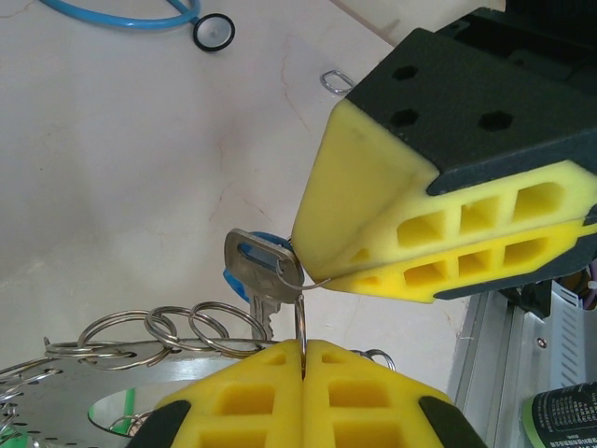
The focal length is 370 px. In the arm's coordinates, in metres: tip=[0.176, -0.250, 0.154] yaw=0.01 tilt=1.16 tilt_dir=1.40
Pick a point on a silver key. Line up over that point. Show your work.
Silver key: at (264, 269)
Spot straight below the gripper: (206, 440)
Offset right in the picture ≈ -0.012 m (measured parallel to the ground, though from here the point appears right of the landing spot)
Offset up in the picture ≈ 0.025 m
Picture right, in the arm's axes = (cos(yaw), sin(yaw)) = (cos(0.01), sin(0.01)) = (1.000, 0.010)
Picture up, in the arm's axes = (-sin(yaw), cos(yaw)) = (-0.010, 1.000)
Move = offset right × picture right + offset up × picture up = -0.012 × (1.000, 0.010) + 0.025 × (-0.010, 1.000) = (-0.012, 0.025) m
Target = tip + move = (0.176, -0.250) + (-0.012, 0.025) = (0.164, -0.225) m
Distance to move = √((-0.012)² + 0.025²) = 0.028 m
Already lined up (within 0.02 m)? 0.028 ≥ 0.02, so no
